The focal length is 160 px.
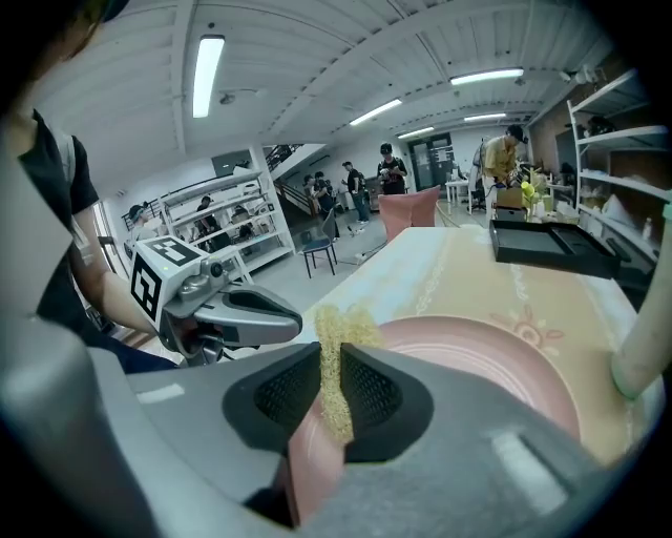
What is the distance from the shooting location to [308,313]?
0.930ft

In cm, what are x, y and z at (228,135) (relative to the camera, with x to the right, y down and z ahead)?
(-198.7, -246.2, 218.6)

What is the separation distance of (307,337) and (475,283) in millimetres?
300

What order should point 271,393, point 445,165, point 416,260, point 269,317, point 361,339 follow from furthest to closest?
point 445,165, point 416,260, point 269,317, point 361,339, point 271,393

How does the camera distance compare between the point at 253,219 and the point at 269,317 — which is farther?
the point at 253,219

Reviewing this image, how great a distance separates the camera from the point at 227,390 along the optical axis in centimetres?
4.3

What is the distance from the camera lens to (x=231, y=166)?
3.289 metres

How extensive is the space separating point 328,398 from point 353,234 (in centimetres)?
350.9

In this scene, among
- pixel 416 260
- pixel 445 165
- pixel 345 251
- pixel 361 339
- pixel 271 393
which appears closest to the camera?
pixel 271 393

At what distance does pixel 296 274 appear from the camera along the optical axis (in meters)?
2.402

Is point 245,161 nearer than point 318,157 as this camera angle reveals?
Yes

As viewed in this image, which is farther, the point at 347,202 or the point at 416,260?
the point at 347,202

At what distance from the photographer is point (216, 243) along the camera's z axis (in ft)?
8.023

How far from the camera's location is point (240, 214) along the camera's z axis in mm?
2726

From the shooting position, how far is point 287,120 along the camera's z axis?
8.161 feet

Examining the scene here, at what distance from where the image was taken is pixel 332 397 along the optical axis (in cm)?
10.1

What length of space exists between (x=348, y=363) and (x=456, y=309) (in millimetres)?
198

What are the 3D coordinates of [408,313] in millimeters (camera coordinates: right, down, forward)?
(114, 74, 218)

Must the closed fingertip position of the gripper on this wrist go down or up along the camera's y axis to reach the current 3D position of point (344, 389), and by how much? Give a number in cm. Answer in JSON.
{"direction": "down", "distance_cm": 3.6}

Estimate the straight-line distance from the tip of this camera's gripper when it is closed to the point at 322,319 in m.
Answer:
0.017

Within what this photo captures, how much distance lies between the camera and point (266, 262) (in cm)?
301.4

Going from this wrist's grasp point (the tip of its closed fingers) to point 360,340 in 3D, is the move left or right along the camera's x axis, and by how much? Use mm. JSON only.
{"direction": "right", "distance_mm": 28}

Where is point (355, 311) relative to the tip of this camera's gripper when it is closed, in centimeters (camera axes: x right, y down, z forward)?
(2.6, -1.4, 1.9)

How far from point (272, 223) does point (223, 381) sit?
3782 millimetres

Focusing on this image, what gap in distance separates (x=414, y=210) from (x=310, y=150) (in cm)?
450.5

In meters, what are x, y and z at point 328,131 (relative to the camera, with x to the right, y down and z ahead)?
(-0.116, -3.488, 3.469)
